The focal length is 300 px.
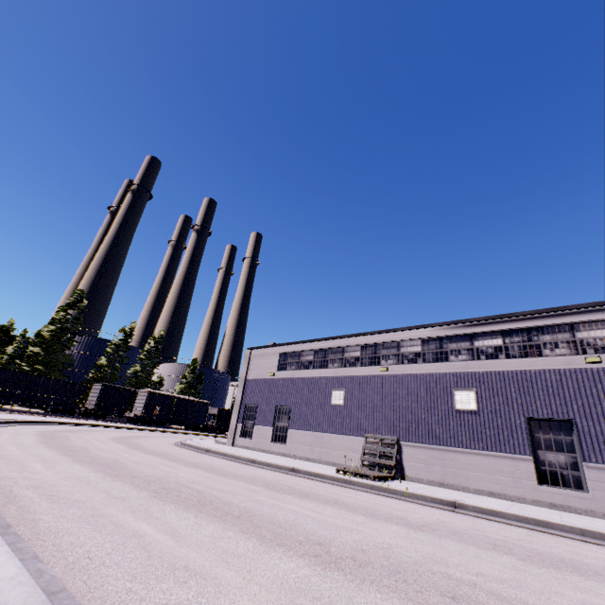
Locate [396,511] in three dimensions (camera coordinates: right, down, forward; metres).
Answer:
(2.64, 5.87, 8.48)

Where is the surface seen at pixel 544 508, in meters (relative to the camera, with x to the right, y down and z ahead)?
(9.15, 7.76, 11.41)

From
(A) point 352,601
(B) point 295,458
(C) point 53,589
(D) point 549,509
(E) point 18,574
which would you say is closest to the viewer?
(E) point 18,574

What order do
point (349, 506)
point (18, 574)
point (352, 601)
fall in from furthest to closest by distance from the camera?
point (349, 506) → point (352, 601) → point (18, 574)

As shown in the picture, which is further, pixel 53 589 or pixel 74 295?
pixel 74 295

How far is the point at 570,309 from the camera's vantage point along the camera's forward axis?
13.2 metres

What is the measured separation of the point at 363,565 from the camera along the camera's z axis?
14.3 ft

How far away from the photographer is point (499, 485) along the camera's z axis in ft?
41.0

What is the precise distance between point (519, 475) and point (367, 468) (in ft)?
22.6

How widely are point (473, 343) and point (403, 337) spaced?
366 cm

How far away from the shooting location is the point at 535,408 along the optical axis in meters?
12.7

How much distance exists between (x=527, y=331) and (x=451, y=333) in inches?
129

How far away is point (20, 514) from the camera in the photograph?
4543mm

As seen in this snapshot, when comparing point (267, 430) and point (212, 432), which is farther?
point (212, 432)

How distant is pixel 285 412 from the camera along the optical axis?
21.6m

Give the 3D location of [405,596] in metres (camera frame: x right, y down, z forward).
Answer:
(1.21, 3.48, 3.58)

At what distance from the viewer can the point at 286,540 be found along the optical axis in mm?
4984

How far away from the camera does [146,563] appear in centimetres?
354

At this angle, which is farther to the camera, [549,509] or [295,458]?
[295,458]

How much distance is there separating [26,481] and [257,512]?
4973 mm

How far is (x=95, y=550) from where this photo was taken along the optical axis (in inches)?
146

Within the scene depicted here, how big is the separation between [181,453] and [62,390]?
33510mm

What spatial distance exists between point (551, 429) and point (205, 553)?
556 inches
